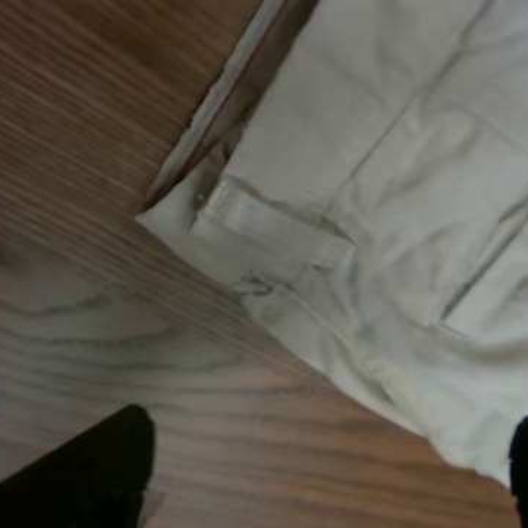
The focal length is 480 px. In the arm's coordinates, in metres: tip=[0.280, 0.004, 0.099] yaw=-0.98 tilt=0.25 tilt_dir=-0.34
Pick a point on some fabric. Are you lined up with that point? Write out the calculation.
Fabric: pixel (492, 298)
Where the gripper would land: (288, 294)
Offset right in the picture ≈ 0.074 m
Offset up in the picture ≈ -0.004 m
Picture right, in the arm's axes = (cos(yaw), sin(yaw)) = (cos(-0.98), sin(-0.98)) = (0.557, -0.830)
Picture up, in the arm's axes = (-sin(yaw), cos(yaw)) = (0.830, 0.557)
Move = offset right × picture right + offset up × picture up = 0.074 × (0.557, -0.830) + (-0.004) × (0.830, 0.557) = (0.038, -0.064) m
Goal = tip + move = (0.280, 0.004) + (0.038, -0.064) = (0.318, -0.060) m
Distance to move = √(0.038² + (-0.064)²) = 0.074 m
Lined up (within 0.02 m)? 0.074 ≥ 0.02, so no
